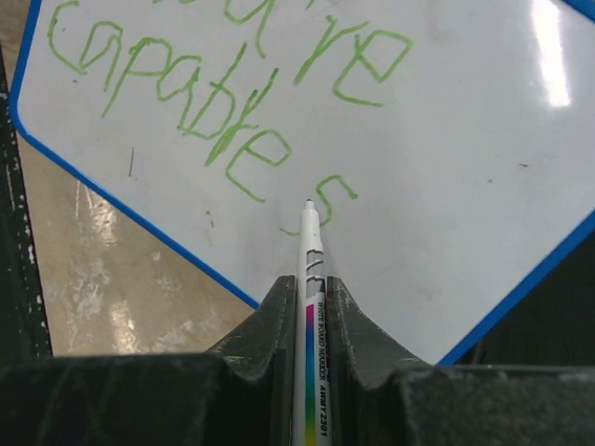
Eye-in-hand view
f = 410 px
How far away does the spot at pixel x=589, y=41 sit from the point where this was shot? Roughly is fine.
15 cm
At what distance from the camera does the spot at pixel x=222, y=257 appear? Roughly is fine.
24 cm
Tell me the distance between the camera and the spot at pixel x=402, y=21. Roughly is fine.
17 cm
What's the camera-distance offset of the spot at pixel x=16, y=141 beyond the spot at pixel x=572, y=231? Roughly is fine.
25 cm
